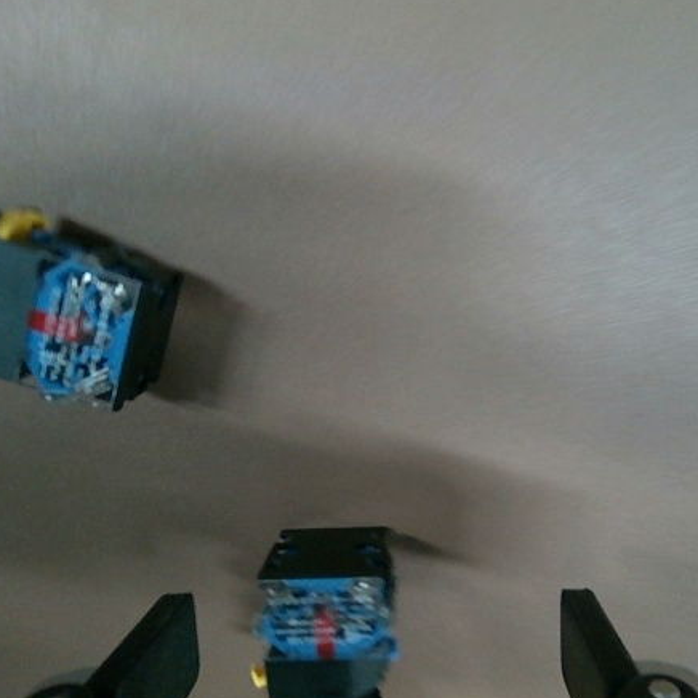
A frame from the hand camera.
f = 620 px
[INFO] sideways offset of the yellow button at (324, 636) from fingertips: 0.6 inches to the left
